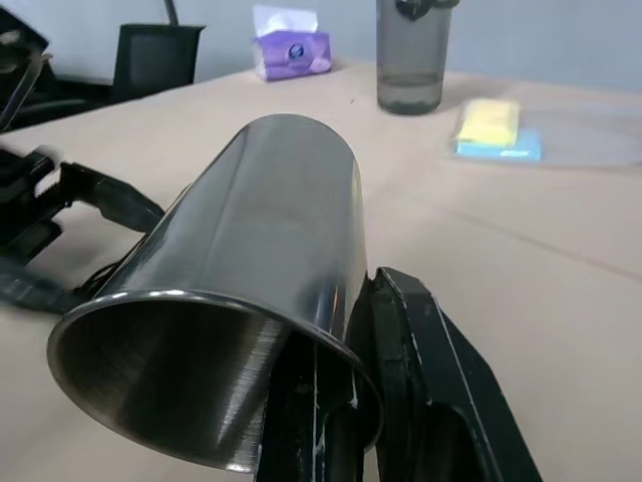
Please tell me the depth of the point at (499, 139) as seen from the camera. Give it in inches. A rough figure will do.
Looks like 15 inches.
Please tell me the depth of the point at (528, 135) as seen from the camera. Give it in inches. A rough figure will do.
Looks like 15 inches.
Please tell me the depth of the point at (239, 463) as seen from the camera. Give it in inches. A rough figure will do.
Looks like 4 inches.
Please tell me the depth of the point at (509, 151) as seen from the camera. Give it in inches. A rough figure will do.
Looks like 14 inches.
